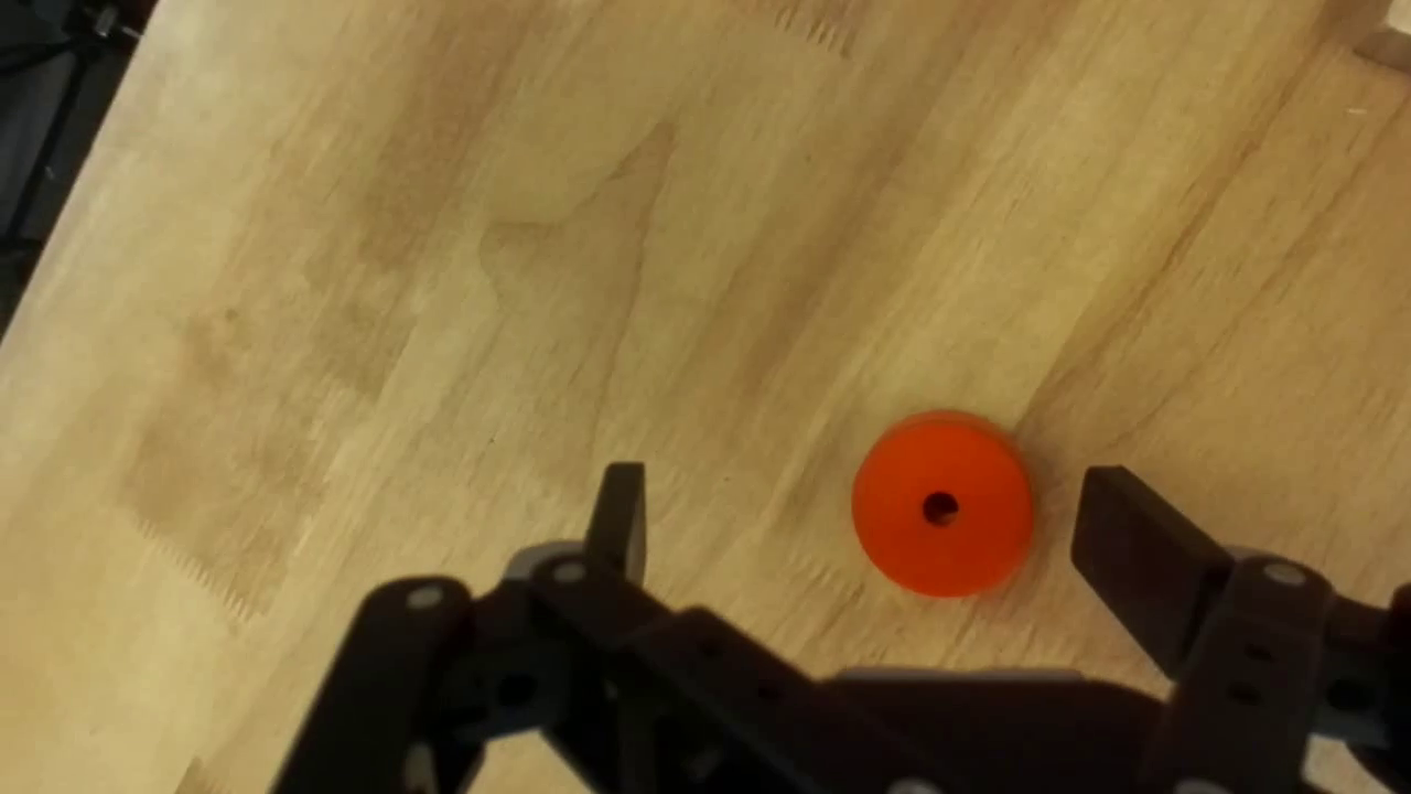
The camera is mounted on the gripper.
Tell me the width of the small red-orange disc at x=943, y=500 in the real world. [cm]
3.6
